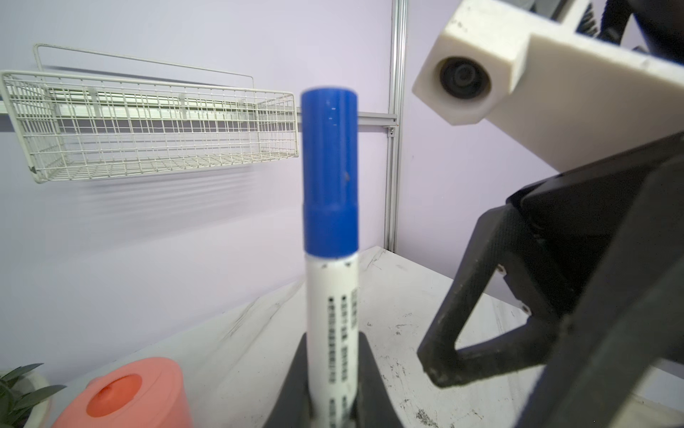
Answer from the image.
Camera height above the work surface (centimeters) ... 33.9
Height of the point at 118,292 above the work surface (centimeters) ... 10.5
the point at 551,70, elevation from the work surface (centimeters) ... 35.6
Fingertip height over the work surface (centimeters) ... 26.3
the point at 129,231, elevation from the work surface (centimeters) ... 19.6
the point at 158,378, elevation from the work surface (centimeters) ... 11.9
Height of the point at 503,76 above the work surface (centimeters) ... 35.5
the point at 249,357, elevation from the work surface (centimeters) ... 0.0
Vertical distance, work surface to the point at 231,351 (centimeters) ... 0.0
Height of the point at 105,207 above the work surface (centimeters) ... 23.8
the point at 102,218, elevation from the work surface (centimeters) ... 22.3
